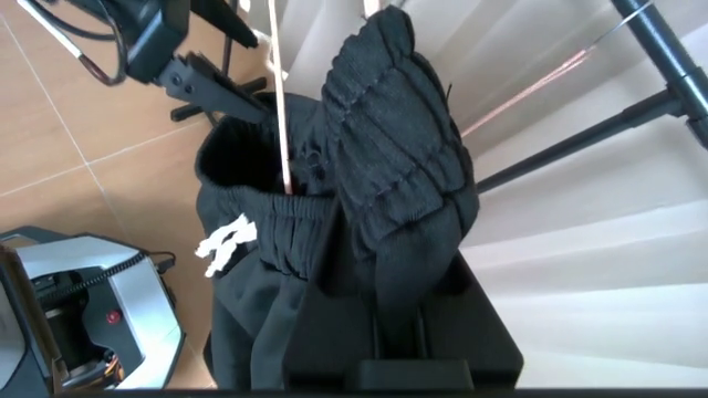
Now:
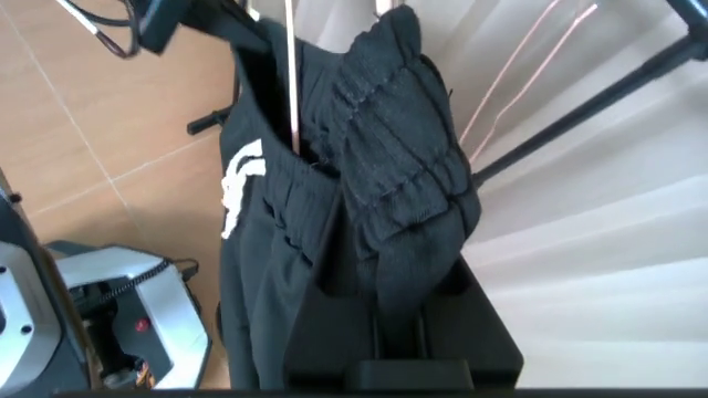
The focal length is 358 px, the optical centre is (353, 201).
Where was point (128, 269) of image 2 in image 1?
[102, 259]
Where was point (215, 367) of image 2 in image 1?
[187, 360]
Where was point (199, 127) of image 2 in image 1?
[184, 114]
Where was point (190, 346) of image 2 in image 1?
[163, 339]
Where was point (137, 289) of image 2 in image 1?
[110, 280]
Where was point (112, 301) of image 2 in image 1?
[83, 291]
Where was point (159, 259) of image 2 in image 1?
[135, 250]
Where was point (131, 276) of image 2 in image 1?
[104, 267]
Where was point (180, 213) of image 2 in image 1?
[159, 202]
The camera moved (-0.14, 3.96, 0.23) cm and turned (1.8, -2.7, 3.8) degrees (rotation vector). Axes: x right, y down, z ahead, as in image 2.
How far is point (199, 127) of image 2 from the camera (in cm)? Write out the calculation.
Same point in image 1: (184, 114)
Lens distortion: small
Corrected for the turn = (184, 114) rotated by (-1.8, 2.7, -3.8) degrees = (200, 138)
Shift in y = 138 - 127 = 11 px
Pixels from centre = 138 - 201 = -63 px
Depth = (focal length × move down - pixels from centre × move ahead) / shift = (358 × 3.96 - (-63) × 0.23) / 11 = (1417.68 - (-14.49)) / 11 = 1432.17 / 11 = 130.2 cm
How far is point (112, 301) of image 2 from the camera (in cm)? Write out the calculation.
Same point in image 1: (83, 291)
Lens distortion: small
Corrected for the turn = (83, 291) rotated by (-1.8, 2.7, -3.8) degrees = (113, 317)
Shift in y = 317 - 301 = 16 px
Pixels from centre = 317 - 201 = 116 px
Depth = (focal length × move down - pixels from centre × move ahead) / shift = (358 × 3.96 - 116 × 0.23) / 16 = (1417.68 - 26.68) / 16 = 1391 / 16 = 86.9 cm
